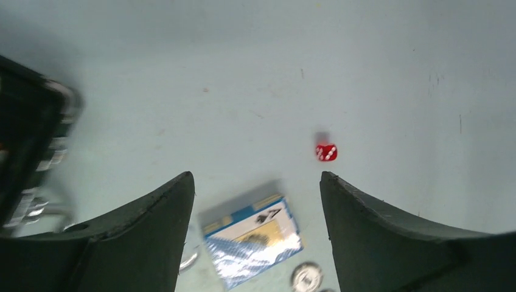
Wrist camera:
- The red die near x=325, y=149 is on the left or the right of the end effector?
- Right.
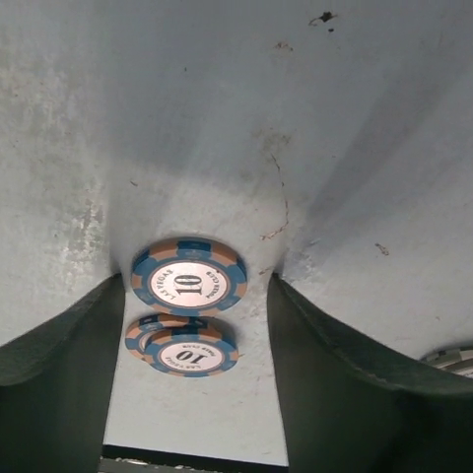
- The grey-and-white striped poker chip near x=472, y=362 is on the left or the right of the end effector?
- Right.
